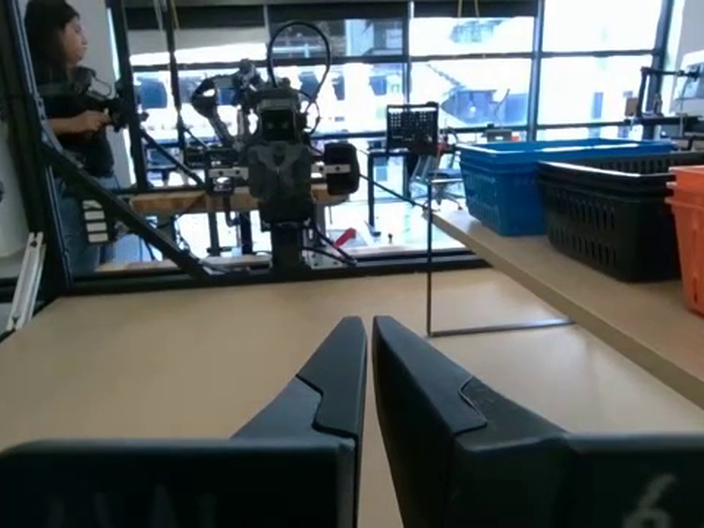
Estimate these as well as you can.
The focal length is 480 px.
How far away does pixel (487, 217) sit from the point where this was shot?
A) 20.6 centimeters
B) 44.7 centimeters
B

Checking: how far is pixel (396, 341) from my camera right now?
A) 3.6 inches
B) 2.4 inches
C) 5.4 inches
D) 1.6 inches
A

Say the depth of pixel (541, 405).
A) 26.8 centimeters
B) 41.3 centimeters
B

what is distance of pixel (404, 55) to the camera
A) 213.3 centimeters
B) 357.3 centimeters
B

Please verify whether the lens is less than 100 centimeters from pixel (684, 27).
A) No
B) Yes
A

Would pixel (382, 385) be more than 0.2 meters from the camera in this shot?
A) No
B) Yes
A

